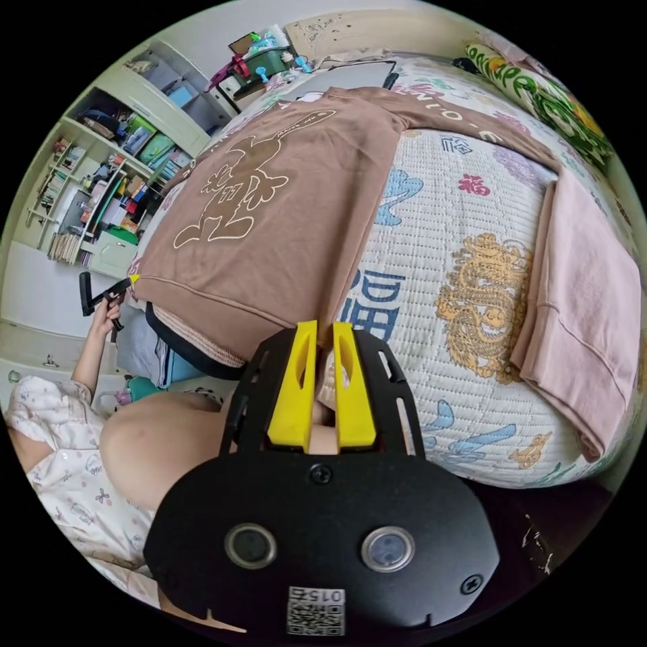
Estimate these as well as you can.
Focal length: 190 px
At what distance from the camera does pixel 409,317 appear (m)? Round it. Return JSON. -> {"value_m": 0.24}
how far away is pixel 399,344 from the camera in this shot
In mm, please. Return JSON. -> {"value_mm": 239}
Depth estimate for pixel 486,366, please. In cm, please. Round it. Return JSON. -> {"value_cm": 19}
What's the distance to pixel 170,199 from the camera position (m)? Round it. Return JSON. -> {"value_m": 0.67}
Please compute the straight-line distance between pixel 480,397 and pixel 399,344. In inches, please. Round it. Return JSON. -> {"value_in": 5}
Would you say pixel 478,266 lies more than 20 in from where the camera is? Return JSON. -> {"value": false}
